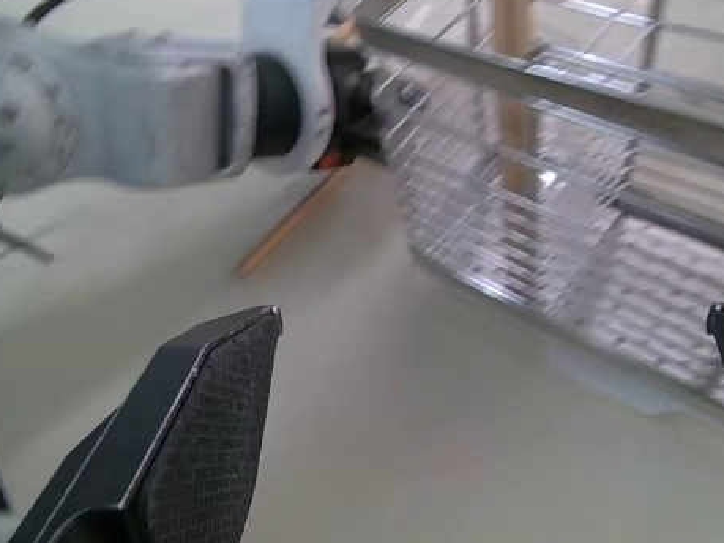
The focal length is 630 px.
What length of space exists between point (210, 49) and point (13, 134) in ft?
0.25

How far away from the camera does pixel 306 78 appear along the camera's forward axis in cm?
26.2

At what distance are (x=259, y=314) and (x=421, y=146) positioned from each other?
0.15 m

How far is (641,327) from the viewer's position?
0.802 feet

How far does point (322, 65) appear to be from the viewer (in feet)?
0.87

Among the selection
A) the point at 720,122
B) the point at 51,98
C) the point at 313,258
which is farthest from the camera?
the point at 313,258

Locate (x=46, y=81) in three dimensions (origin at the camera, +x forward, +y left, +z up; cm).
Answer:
(22.4, 11.0, 6.6)

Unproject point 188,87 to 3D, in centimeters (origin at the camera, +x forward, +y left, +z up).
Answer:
(23.2, 6.3, 6.7)

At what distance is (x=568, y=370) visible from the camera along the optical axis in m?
0.25

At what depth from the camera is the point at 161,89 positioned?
228mm

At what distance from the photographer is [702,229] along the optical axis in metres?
0.26

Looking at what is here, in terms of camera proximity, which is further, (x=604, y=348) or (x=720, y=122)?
(x=604, y=348)

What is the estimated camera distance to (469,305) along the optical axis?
0.28 metres

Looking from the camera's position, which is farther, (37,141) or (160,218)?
(160,218)

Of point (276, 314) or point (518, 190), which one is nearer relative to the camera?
point (276, 314)

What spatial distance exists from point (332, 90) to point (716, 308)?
20.4 cm

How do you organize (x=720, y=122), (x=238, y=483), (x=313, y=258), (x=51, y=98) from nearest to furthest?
(x=238, y=483) < (x=720, y=122) < (x=51, y=98) < (x=313, y=258)

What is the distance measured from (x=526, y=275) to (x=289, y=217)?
0.13 meters

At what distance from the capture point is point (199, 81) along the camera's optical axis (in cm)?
23.4

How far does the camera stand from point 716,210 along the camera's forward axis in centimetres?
27.4

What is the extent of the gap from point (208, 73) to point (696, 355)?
212 millimetres

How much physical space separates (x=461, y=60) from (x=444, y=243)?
0.368ft

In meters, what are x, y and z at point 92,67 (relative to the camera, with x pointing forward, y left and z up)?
(0.227, 0.096, 0.073)
